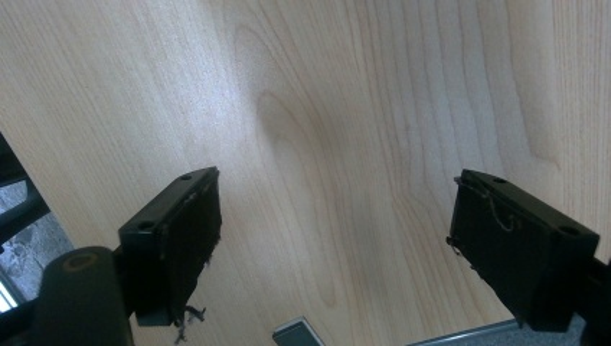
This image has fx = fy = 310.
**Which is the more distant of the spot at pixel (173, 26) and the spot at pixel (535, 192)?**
The spot at pixel (535, 192).

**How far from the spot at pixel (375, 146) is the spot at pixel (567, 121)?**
Approx. 3.7 inches.

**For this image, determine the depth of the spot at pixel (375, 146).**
Approx. 6.0 inches.

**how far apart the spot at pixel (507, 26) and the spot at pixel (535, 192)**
Approx. 3.4 inches.

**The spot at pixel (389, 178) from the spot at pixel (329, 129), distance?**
Approx. 1.6 inches.

